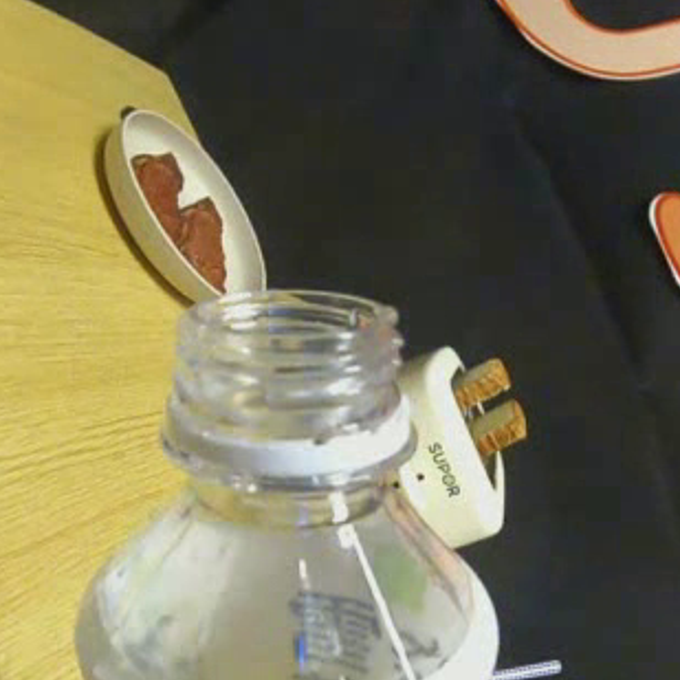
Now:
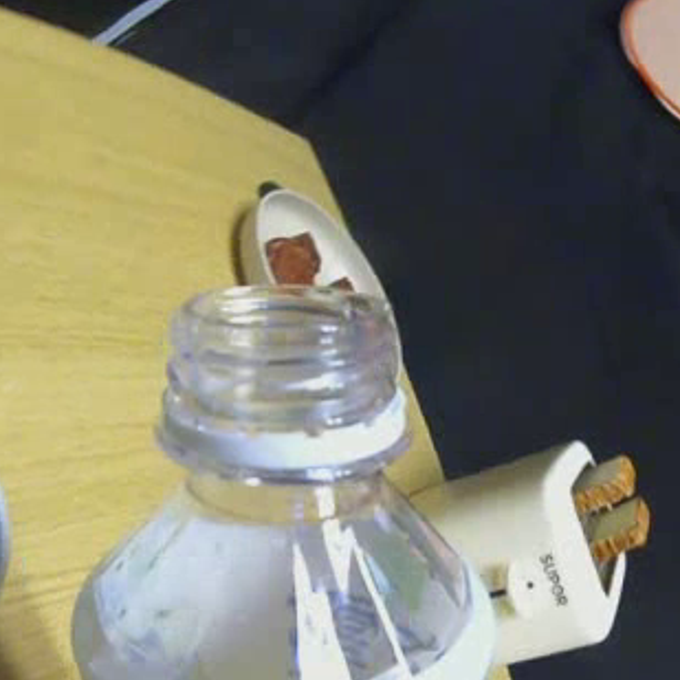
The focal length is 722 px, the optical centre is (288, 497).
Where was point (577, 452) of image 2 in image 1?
[450, 355]
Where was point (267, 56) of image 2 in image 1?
out of view
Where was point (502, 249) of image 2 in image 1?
[360, 170]
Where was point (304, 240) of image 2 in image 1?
[167, 159]
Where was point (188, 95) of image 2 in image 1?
[57, 25]
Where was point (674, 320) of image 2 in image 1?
[535, 234]
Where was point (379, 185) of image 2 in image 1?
[238, 111]
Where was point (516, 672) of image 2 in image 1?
hidden
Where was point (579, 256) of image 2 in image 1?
[438, 175]
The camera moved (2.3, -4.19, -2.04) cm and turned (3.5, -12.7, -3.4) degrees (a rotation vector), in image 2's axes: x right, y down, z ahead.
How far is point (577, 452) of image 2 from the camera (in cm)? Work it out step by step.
In image 1: (450, 355)
Lens distortion: too large to triangulate
Depth ≈ 48.3 cm
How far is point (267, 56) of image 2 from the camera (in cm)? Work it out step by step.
In image 1: out of view, so can't triangulate
Depth ≈ 76.9 cm
